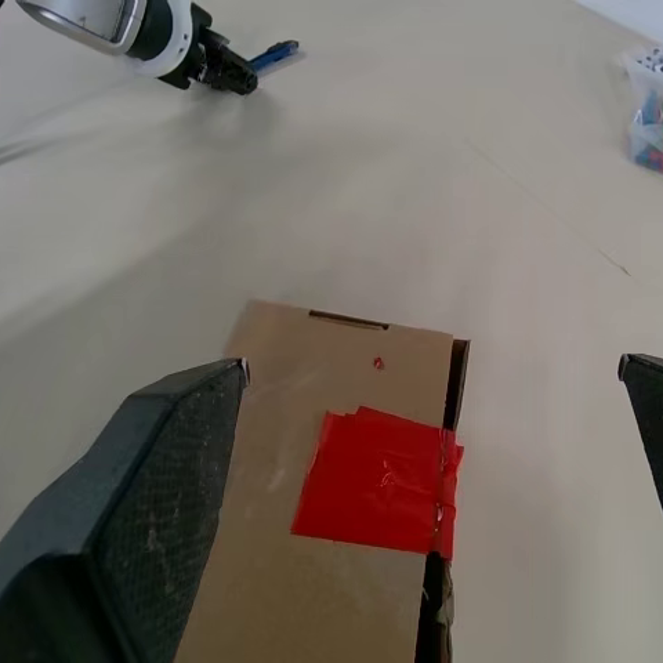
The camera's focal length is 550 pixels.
Tell me how wide the red tape is.
Side to side, the width of the red tape is about 0.050 metres.
How far away does the red tape sit from the point where this was shot?
The distance between the lens and the red tape is 0.184 metres.
